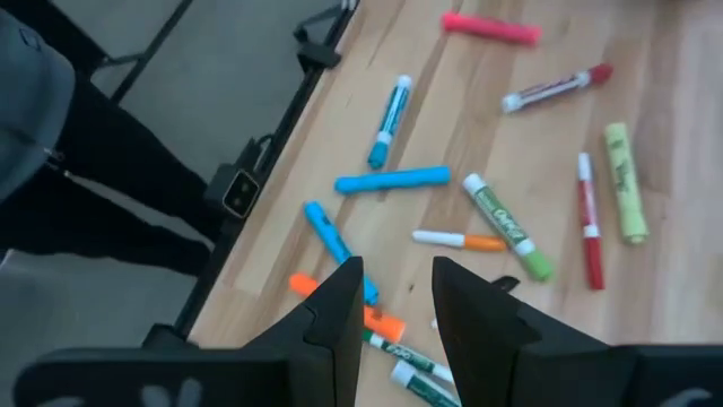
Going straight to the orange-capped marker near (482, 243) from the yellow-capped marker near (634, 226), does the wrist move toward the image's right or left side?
left
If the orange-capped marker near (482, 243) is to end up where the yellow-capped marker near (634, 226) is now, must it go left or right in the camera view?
right
